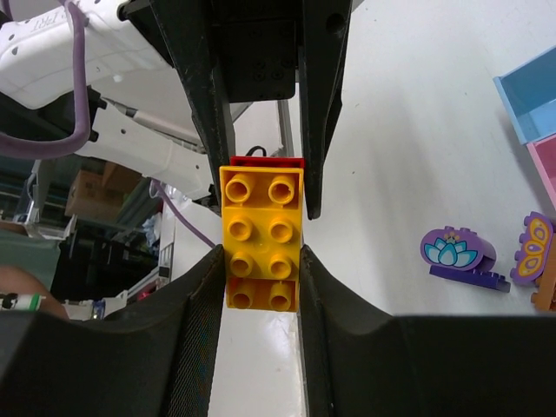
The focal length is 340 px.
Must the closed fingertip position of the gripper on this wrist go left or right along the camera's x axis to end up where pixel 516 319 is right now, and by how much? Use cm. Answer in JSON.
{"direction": "right", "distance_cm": 3.1}

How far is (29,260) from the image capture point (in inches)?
82.41

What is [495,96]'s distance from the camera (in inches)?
14.70

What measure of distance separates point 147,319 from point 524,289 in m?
0.350

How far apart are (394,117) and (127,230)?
10.423 feet

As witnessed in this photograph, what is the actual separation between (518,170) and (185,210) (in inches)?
32.48

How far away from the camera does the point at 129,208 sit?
4432 millimetres

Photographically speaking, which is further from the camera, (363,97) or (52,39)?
(363,97)

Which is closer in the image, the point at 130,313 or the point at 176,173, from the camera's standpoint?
the point at 130,313

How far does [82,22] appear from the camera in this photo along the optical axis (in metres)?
0.264

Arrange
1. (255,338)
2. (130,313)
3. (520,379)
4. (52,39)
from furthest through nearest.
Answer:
1. (255,338)
2. (52,39)
3. (130,313)
4. (520,379)

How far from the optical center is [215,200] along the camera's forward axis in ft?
1.843

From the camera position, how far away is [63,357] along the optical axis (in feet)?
0.129

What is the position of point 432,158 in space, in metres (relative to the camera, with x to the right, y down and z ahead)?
(0.189, -0.067, 0.415)

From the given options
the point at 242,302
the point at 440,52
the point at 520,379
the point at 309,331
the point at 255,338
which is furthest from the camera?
the point at 255,338

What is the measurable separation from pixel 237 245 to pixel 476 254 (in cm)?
27.4

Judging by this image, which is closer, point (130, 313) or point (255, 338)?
point (130, 313)

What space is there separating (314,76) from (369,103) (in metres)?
0.418

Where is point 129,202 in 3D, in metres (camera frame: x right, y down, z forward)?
(-1.956, -0.141, 4.443)

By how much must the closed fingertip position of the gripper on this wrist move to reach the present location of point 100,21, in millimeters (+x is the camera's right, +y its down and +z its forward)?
(-130, -164, 109)

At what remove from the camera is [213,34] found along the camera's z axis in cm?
14.7

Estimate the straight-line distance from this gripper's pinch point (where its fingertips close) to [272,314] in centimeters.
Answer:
44.2

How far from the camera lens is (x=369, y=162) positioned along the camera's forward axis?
1.612 ft

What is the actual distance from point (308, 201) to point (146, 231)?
10.977 feet

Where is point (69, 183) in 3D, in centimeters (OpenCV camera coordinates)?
(-300.0, -43.0, 485.7)

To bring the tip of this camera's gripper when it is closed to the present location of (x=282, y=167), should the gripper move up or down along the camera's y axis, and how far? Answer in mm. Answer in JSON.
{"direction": "up", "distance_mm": 35}

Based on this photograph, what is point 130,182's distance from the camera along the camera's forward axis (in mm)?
4508
